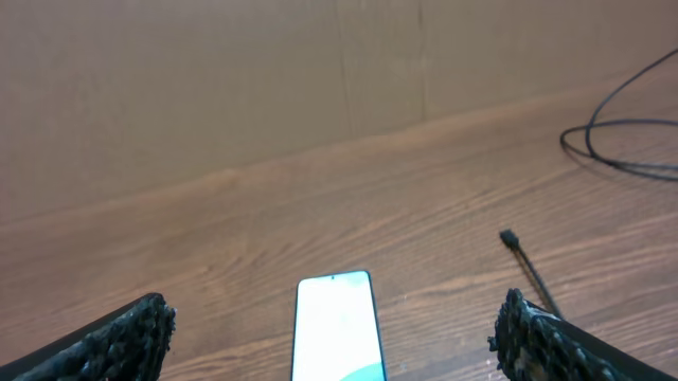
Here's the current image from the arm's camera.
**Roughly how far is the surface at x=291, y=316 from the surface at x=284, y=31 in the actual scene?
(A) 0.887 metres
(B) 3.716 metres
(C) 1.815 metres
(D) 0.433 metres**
D

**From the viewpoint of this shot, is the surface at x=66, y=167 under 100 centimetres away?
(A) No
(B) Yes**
B

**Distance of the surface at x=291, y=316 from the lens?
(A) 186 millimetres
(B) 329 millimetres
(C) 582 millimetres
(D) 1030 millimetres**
B

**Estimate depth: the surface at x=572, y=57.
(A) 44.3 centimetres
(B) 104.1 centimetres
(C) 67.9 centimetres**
C

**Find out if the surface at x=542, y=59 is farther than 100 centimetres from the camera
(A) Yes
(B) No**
B

